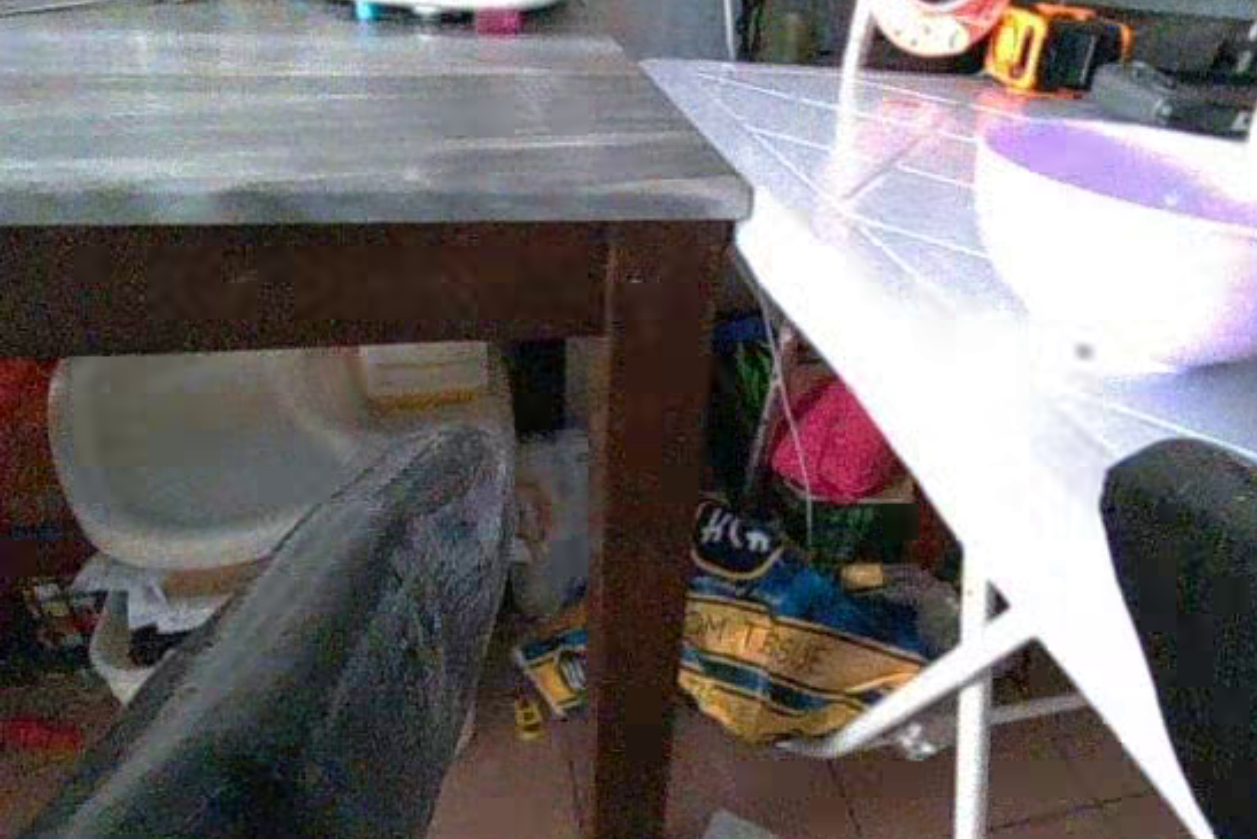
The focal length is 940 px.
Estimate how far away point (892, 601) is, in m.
0.87
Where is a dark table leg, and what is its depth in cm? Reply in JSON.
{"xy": [651, 373], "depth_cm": 52.1}
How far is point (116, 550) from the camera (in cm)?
78.0
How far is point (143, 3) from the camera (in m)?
0.68
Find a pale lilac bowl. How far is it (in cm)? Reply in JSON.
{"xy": [1166, 247], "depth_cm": 27.1}
